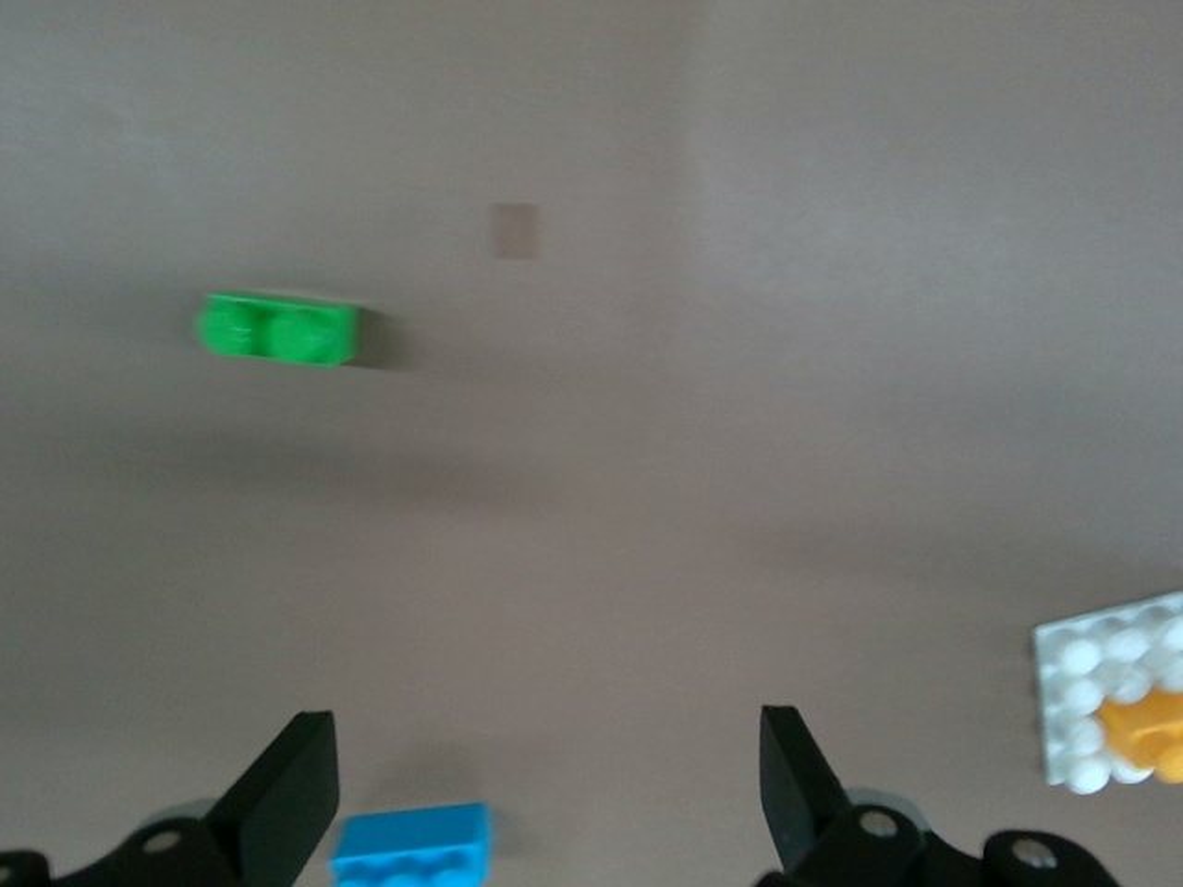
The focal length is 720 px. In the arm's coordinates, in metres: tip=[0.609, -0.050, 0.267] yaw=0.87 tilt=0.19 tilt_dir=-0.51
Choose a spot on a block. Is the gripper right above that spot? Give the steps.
Block: at (437, 845)
Going straight down, the gripper lands at: (562, 430)
Error right in the picture ≈ -0.089 m
Error up in the picture ≈ -0.265 m
Picture right, in the arm's axes = (cos(yaw), sin(yaw)) = (cos(0.87), sin(0.87)) = (0.645, 0.764)
Picture up, in the arm's axes = (-sin(yaw), cos(yaw)) = (-0.764, 0.645)
Move = error right × picture right + error up × picture up = -0.089 × (0.645, 0.764) + (-0.265) × (-0.764, 0.645) = (0.145, -0.239) m
Goal = tip + move = (0.609, -0.050) + (0.145, -0.239) = (0.754, -0.289) m
Length of the move = √(0.145² + (-0.239)²) = 0.280 m
Lined up (within 0.02 m)? 0.280 ≥ 0.02, so no
